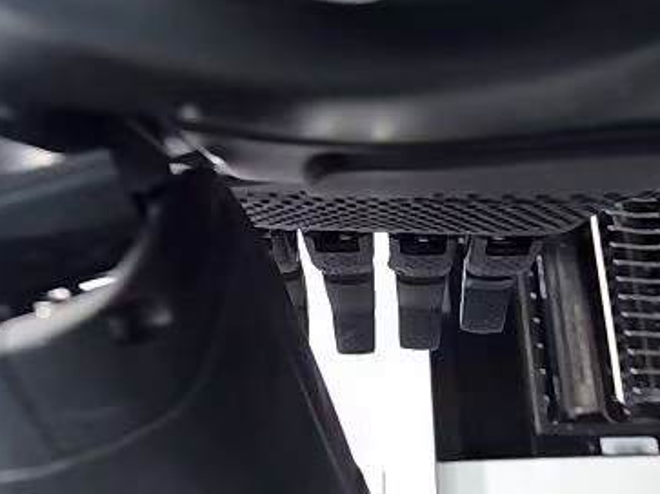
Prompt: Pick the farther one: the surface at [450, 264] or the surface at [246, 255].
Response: the surface at [450, 264]

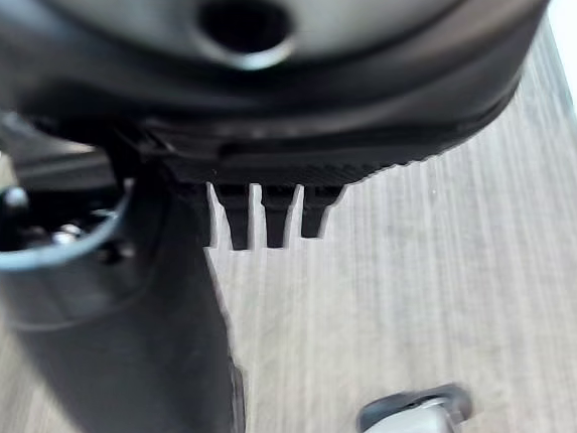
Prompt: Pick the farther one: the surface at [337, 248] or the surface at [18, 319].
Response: the surface at [337, 248]

